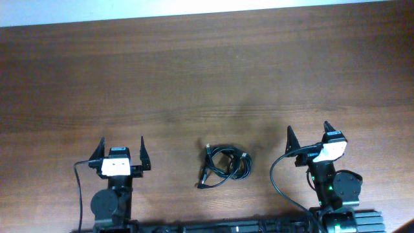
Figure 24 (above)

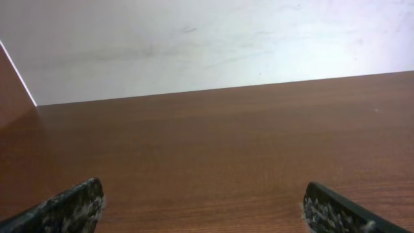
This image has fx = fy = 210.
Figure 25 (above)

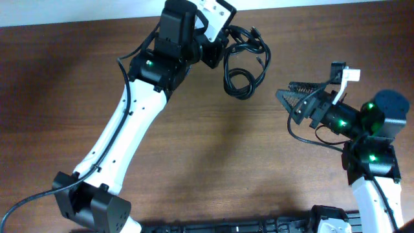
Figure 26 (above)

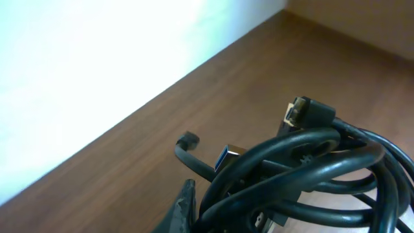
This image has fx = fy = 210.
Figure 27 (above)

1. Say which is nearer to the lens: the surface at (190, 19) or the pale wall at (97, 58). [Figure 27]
pale wall at (97, 58)
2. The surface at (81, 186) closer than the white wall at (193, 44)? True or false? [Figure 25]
true
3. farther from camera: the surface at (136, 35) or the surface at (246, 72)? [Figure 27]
surface at (246, 72)
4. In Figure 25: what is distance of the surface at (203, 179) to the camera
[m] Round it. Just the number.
0.33
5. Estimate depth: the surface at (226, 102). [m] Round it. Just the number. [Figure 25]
0.54
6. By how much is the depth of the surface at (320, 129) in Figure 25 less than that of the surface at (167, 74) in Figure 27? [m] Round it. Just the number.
0.13
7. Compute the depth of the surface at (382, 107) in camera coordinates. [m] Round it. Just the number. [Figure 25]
0.45
